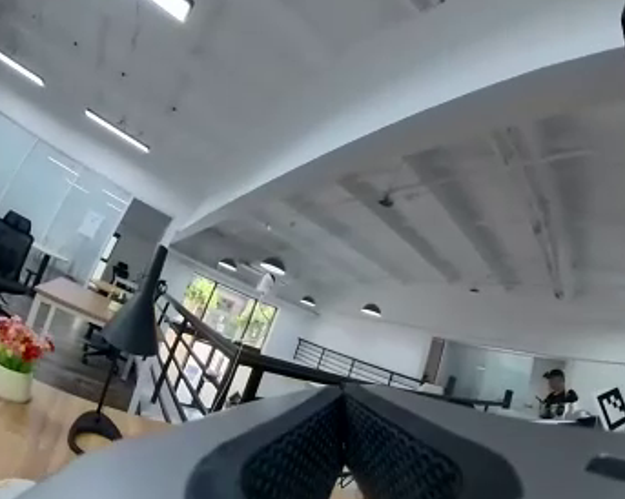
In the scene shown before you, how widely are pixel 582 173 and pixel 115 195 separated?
6.993 m

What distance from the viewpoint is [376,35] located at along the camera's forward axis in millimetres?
1995

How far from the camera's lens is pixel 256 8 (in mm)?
2113

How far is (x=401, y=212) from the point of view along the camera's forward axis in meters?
4.607

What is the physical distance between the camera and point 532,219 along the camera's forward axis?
9.485 feet

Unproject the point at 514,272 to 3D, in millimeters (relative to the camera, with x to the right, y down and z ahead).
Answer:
(4081, 477, 4744)

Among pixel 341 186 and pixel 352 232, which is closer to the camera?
pixel 341 186

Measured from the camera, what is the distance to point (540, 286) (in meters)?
4.731

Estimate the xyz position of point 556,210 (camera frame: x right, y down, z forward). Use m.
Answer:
(2.980, -0.480, 2.634)

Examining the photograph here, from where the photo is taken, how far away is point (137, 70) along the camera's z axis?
3476 mm

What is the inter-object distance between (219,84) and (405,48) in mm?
2743

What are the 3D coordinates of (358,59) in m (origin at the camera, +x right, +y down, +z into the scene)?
(0.378, -1.681, 2.109)

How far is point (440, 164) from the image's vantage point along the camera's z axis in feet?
10.291

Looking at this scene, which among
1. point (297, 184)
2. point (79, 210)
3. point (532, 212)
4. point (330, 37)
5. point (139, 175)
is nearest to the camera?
point (297, 184)

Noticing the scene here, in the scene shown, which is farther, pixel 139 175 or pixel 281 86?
pixel 139 175

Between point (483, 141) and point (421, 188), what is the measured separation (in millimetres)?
1192

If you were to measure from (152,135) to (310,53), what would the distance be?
13.976 ft

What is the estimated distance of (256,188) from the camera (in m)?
2.277

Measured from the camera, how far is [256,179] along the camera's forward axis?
8.106 ft

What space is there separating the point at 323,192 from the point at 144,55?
360.0cm

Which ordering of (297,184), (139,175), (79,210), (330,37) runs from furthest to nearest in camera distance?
(139,175) > (79,210) > (330,37) > (297,184)

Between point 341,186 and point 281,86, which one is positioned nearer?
point 281,86

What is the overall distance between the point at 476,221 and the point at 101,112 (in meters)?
7.508
